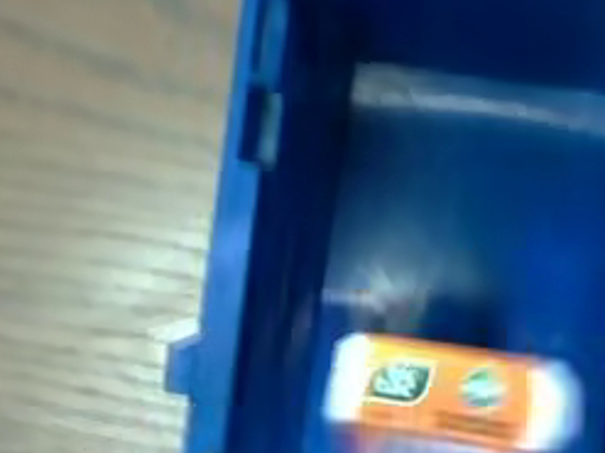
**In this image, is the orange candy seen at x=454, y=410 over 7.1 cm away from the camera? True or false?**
True.

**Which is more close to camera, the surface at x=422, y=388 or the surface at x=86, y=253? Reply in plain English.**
Between the surface at x=422, y=388 and the surface at x=86, y=253, the one that comes first in depth is the surface at x=422, y=388.

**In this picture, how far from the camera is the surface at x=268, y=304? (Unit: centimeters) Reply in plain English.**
From the viewpoint of this photo, the surface at x=268, y=304 is 15.6 cm away.

